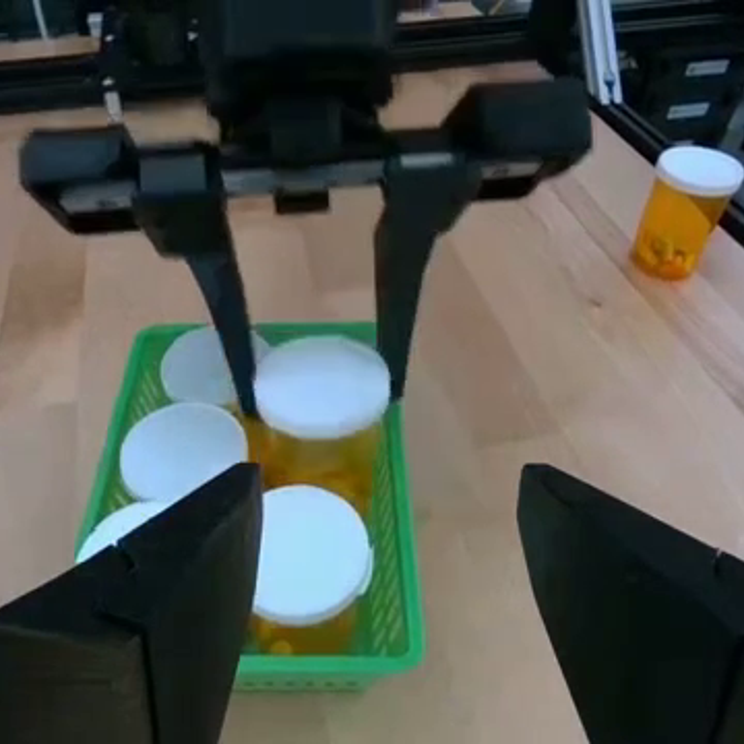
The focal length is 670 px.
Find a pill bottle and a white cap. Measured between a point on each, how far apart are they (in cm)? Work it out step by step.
Pill bottle: at (317, 556), depth ~ 20.8 cm
White cap: at (321, 375), depth ~ 22.5 cm
Difference in the image plane ~ 5.7 cm
Depth difference = 22.5 - 20.8 = 1.7 cm
Distance = sqrt(difference in the image plane**2 + depth difference**2) = sqrt(5.7**2 + 1.7**2) = 5.9 cm
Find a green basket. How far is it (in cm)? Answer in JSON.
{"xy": [385, 654], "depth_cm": 21.1}
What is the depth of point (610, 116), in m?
0.574
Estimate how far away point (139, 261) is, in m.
0.432
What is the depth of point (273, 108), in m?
0.219
